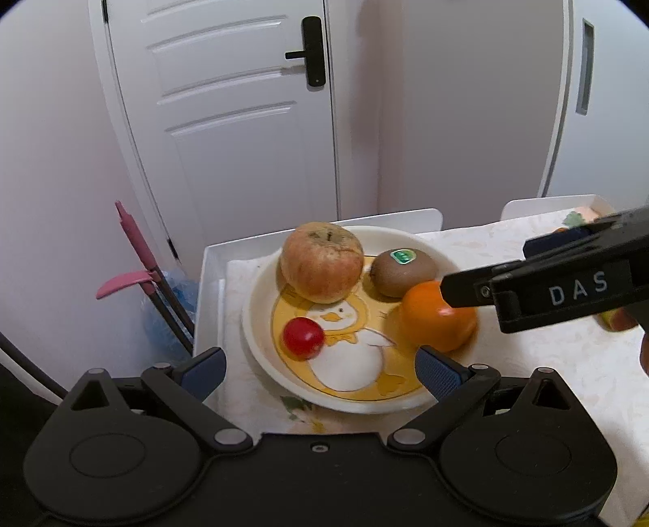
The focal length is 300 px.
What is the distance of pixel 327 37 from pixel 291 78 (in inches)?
8.10

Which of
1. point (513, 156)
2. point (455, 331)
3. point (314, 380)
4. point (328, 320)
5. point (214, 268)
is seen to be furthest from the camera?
point (513, 156)

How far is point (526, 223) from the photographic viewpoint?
0.36 metres

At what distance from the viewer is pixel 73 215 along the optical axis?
602 millimetres

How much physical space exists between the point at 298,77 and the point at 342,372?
41.09 inches

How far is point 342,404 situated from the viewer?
0.17 m

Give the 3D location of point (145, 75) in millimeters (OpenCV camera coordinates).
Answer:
(-613, -722, 737)

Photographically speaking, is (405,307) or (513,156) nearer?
(405,307)

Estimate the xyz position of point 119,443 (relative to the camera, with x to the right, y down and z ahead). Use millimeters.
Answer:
(-45, 36, 49)

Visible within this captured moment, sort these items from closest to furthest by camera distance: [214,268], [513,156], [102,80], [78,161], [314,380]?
1. [314,380]
2. [214,268]
3. [513,156]
4. [78,161]
5. [102,80]

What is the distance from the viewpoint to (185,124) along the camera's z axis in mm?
913

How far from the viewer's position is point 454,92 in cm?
58.5

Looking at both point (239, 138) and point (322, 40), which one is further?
point (239, 138)

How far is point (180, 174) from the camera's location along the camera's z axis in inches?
40.79

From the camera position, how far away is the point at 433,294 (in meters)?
0.21

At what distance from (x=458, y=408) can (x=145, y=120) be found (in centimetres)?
120.6

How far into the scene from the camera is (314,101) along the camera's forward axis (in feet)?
3.17

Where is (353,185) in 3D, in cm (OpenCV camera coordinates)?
(14.3, -41.0, 124.8)

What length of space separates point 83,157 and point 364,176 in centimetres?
108.2

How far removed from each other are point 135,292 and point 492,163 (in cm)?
115.9

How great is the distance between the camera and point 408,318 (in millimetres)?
209

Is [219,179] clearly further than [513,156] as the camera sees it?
Yes

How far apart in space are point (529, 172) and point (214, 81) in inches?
38.95
